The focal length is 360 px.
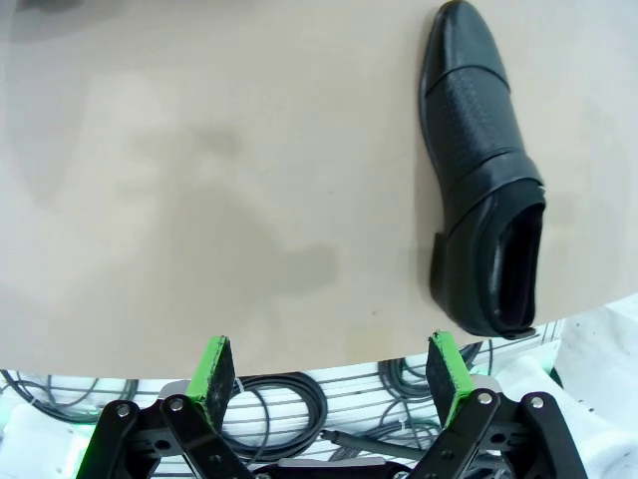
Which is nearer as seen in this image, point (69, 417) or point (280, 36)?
point (280, 36)

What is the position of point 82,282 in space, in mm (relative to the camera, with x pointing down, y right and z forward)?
(32, -189, 245)

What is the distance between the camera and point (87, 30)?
199 millimetres

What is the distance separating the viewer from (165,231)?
25.3 cm

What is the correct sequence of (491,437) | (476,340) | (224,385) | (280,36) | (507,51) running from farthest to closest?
(476,340) → (507,51) → (280,36) → (224,385) → (491,437)

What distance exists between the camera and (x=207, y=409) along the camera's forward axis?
0.322 feet

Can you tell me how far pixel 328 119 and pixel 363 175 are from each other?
0.05 meters

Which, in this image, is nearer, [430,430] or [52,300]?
[52,300]

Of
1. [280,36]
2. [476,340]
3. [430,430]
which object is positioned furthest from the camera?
[430,430]

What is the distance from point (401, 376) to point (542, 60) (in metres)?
0.46

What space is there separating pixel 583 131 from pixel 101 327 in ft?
1.74

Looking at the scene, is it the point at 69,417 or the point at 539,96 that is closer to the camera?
the point at 539,96

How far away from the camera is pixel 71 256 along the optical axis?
0.24m

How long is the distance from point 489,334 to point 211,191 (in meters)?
0.23

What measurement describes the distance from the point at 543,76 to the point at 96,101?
41.1cm

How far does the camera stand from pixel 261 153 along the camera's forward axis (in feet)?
0.84

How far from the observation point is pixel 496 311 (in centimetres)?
23.8

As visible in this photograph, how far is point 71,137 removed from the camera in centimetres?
21.8

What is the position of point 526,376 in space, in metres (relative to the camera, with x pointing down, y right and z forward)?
(0.234, 0.367, 0.529)

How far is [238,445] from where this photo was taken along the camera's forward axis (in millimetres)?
472

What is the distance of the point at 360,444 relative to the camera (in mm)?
498

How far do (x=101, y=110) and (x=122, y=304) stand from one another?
0.15 meters

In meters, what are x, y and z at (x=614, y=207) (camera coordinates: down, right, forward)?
(-0.049, 0.397, 0.363)
